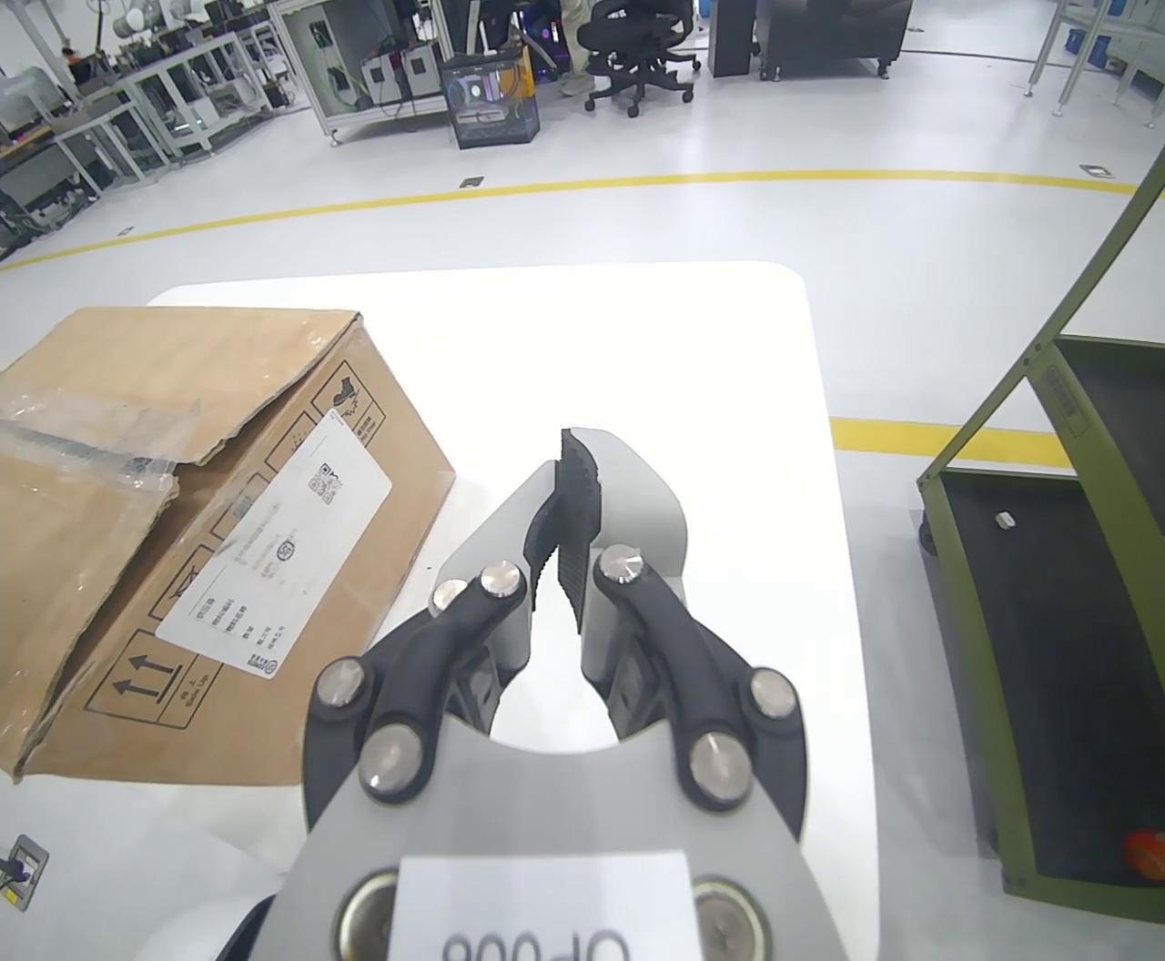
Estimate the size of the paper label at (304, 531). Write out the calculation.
True span ≈ 12.6 cm
Opposite edges: (210, 657), (366, 450)
Span in the image = √((366 - 210)² + (657 - 450)²) = 259 px
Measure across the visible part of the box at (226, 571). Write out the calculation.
True span ≈ 26.8 cm
Opposite edges: (226, 309), (226, 783)
Span in the image = 783 - 309 = 474 px
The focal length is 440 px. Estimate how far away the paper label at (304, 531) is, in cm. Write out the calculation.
Distance = focal length · true span / span in the image = 440 · 12.6 / 259 = 21.4 cm
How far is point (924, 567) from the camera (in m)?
0.827
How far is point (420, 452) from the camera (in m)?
0.313
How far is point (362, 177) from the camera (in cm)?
247.5
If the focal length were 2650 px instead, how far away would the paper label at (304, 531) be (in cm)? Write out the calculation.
Distance = focal length · true span / span in the image = 2650 · 12.6 / 259 = 128.9 cm
